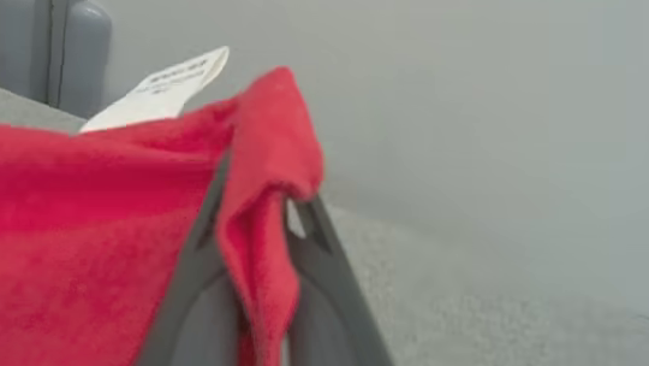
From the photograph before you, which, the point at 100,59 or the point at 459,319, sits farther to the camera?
the point at 100,59

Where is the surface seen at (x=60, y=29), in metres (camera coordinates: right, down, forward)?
(-0.251, -0.145, 0.527)

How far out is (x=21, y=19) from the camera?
50.9 centimetres

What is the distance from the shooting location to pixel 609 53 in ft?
1.656

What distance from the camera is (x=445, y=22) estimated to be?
49.2 centimetres

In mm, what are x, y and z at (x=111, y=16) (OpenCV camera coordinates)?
(-194, -151, 509)

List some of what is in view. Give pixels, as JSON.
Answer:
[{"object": "white tag", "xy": [164, 90]}]

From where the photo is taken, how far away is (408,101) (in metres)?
0.553

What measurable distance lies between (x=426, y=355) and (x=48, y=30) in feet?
1.523

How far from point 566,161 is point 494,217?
9.6 centimetres

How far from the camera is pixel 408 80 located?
1.757 feet

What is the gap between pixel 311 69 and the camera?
53.3 cm

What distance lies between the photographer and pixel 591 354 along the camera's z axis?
292mm

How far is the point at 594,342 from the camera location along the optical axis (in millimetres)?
300

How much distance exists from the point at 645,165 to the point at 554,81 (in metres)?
0.135

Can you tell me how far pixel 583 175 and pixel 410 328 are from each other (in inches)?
16.18
